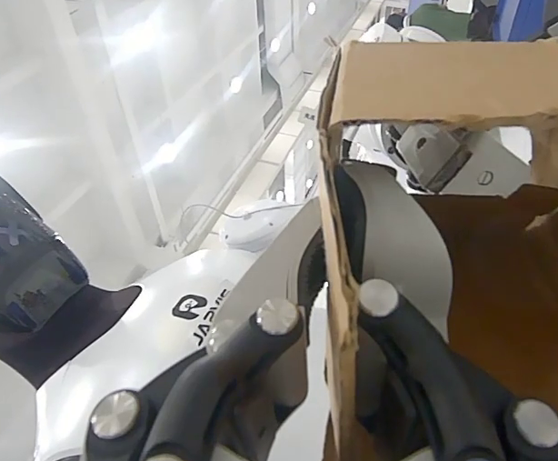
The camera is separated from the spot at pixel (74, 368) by 18.6 inches.
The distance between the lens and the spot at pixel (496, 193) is 8.7 inches.
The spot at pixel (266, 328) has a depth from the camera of 3.4 inches.
